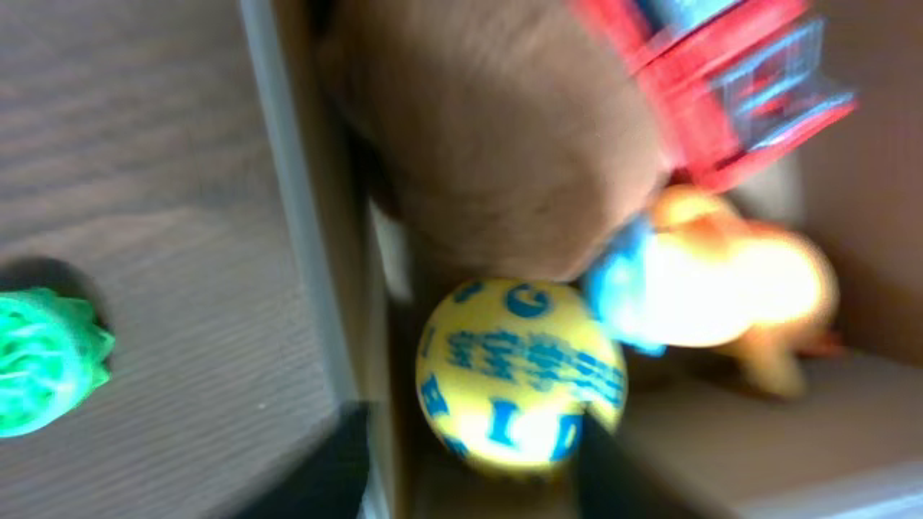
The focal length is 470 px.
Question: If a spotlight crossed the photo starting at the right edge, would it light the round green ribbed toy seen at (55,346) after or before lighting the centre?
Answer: After

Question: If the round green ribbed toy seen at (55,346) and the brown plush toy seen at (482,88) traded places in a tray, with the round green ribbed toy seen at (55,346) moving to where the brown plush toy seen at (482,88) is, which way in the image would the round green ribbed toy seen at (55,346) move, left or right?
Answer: Right

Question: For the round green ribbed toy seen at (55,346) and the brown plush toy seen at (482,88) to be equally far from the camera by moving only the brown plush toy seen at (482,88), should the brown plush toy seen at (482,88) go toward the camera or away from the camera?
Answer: Away from the camera

